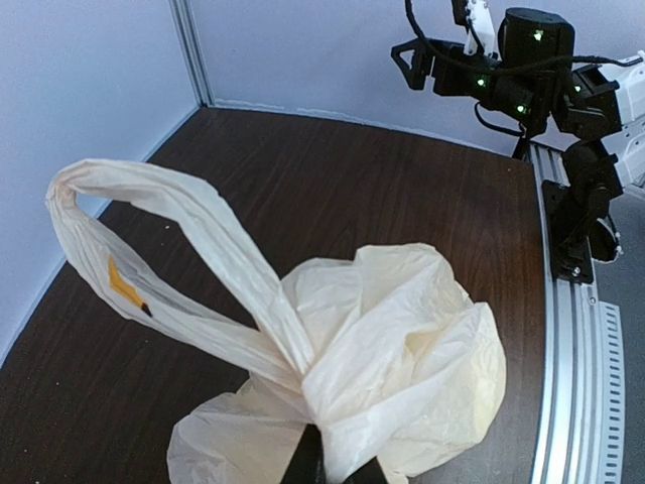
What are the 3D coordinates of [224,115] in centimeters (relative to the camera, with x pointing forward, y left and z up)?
(64.9, 22.4, 28.6)

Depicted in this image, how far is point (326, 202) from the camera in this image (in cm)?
48.3

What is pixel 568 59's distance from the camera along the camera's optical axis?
0.238 meters

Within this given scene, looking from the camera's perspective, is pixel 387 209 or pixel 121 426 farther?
pixel 387 209

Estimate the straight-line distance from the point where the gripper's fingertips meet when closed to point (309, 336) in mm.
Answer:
30

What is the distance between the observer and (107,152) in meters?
0.504

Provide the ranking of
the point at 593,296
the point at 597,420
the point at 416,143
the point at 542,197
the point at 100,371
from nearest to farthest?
the point at 597,420 < the point at 100,371 < the point at 593,296 < the point at 542,197 < the point at 416,143

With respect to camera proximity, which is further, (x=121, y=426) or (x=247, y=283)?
(x=121, y=426)

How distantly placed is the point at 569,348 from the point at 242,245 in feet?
1.352

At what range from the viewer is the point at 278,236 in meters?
0.451

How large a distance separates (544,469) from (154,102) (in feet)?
2.794

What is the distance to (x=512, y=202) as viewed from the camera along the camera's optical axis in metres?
0.475

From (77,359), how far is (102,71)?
1.528 ft

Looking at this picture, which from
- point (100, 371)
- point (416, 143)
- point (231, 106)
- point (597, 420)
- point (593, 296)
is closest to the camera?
point (597, 420)

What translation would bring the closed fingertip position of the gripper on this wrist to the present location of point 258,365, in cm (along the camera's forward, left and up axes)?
(1.1, 2.4, 1.6)

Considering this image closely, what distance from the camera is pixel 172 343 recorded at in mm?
362

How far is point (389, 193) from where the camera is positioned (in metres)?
0.491

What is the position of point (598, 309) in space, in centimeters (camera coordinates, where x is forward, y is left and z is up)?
(35.6, -36.1, -7.7)

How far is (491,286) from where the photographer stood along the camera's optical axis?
15.42 inches

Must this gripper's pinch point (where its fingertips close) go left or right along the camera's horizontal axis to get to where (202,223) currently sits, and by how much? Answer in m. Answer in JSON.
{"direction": "left", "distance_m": 0.040}

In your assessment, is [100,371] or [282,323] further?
[100,371]

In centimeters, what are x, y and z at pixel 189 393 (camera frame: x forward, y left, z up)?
(32.7, 15.4, -15.4)

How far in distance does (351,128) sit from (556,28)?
412mm

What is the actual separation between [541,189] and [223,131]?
1.938 ft

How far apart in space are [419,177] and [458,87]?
17.7cm

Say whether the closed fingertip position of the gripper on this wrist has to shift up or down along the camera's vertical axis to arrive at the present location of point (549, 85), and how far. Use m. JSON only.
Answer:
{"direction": "up", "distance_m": 0.222}

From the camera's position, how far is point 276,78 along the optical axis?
0.642 meters
